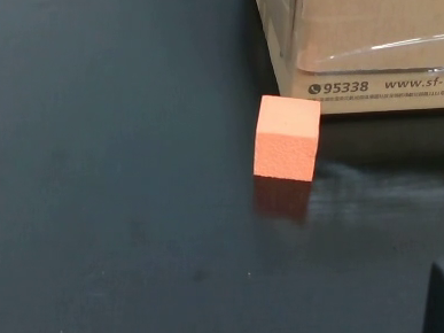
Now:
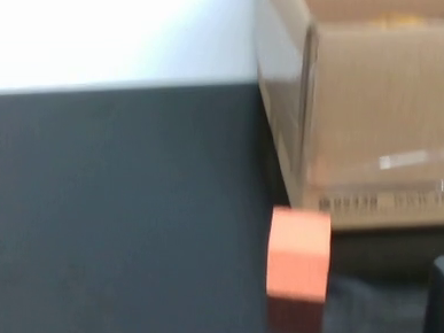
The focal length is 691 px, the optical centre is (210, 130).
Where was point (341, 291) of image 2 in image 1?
[328, 173]
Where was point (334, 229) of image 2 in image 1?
[323, 114]
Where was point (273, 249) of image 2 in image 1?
[261, 133]
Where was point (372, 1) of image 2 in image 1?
out of view
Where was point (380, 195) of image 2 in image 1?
[371, 81]
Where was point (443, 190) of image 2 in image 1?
[436, 74]
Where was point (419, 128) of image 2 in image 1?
[414, 9]
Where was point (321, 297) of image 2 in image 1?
[309, 178]
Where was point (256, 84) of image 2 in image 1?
out of view
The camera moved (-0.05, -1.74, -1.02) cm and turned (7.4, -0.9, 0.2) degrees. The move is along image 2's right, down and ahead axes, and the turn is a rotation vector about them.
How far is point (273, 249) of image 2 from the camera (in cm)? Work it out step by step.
In image 1: (261, 133)
Lens distortion: small
Without the rotation = (261, 133) rotated by (-7.4, 0.9, -0.2) degrees = (273, 223)
Shift in y = 223 - 249 = -26 px
Pixels from centre = 223 - 130 = 93 px
Depth = (focal length * move down - pixels from centre * move ahead) / shift = (691 * (-1.74) - 93 * (-1.02)) / (-26) = (-1202.34 - (-94.86)) / (-26) = -1107.48 / (-26) = 42.6 cm
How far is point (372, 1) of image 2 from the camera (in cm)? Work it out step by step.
In image 1: out of view, so can't triangulate
Depth ≈ 61.6 cm
